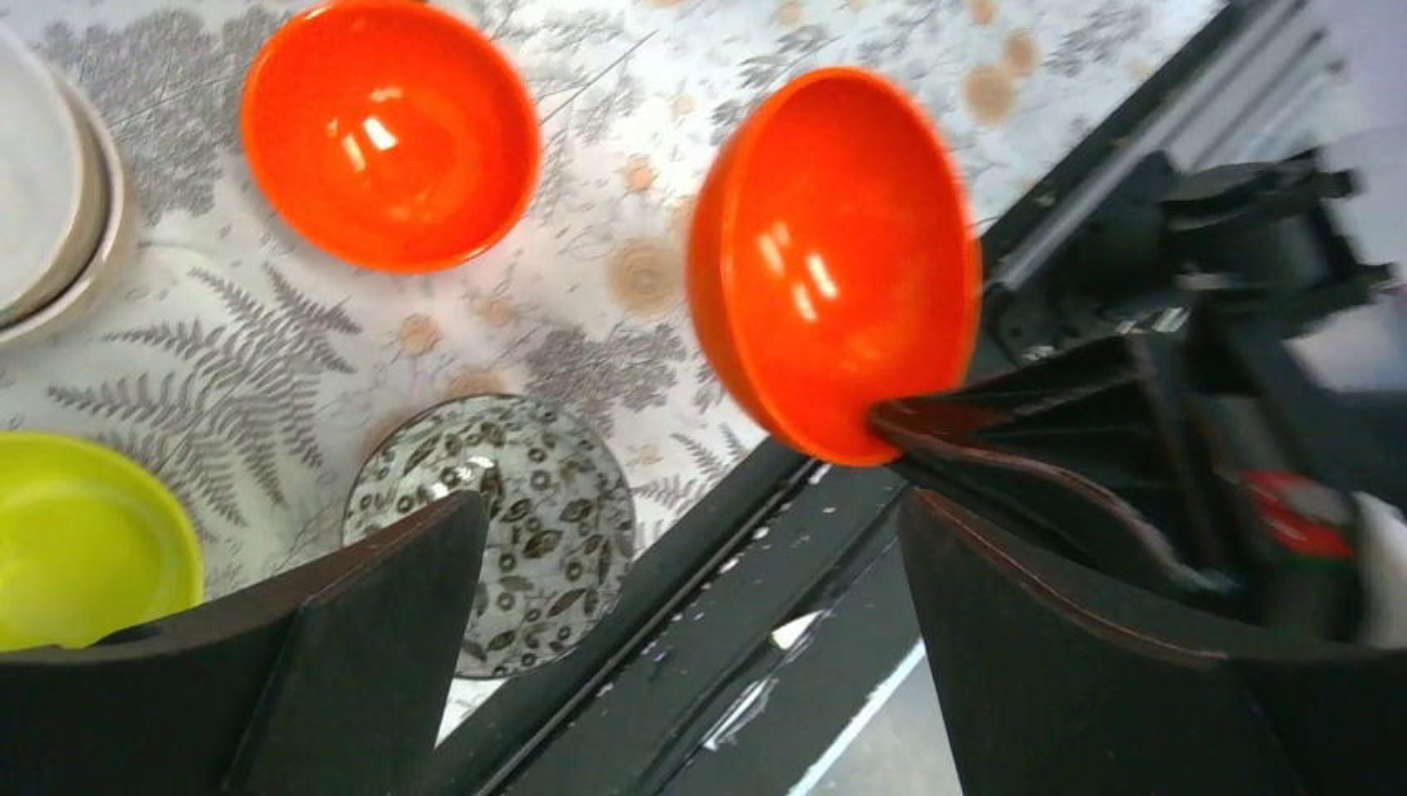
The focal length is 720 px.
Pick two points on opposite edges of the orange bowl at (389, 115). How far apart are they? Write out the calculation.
Actual span ≈ 11.0 cm
Edge pixels: (243, 135), (540, 135)
Span in the image = 540 - 243 = 297 px
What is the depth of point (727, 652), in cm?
38.3
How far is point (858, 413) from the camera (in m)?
0.229
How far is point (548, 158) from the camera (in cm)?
35.9
